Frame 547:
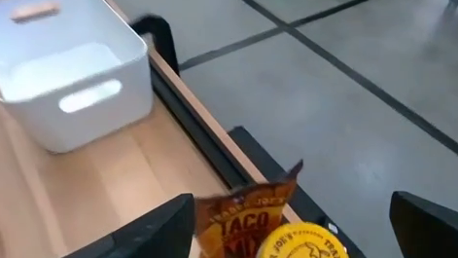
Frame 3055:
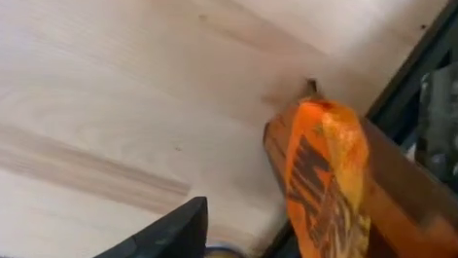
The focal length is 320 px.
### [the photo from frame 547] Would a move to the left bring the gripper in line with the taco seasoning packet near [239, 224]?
Yes

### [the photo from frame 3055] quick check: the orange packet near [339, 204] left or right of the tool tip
Right

